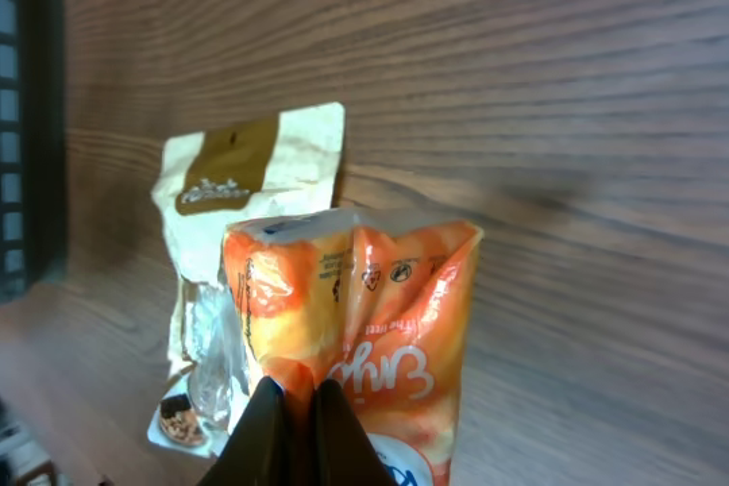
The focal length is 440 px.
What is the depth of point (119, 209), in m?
0.38
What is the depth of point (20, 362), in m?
0.59
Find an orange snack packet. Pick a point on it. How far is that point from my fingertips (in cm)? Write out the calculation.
Where the fingertips would meet: at (306, 402), depth ~ 9.5 cm
Orange snack packet: at (351, 277), depth ~ 9.2 cm
Forward = object depth - fingertip depth = 9.2 - 9.5 = -0.3 cm
Right of the fingertips ~ 1.0 cm
Down from the fingertips ~ -2.7 cm
Distance = sqrt(forward**2 + right**2 + down**2) = sqrt((-0.3)**2 + 1.0**2 + (-2.7)**2) = 2.9 cm
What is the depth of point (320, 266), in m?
0.09
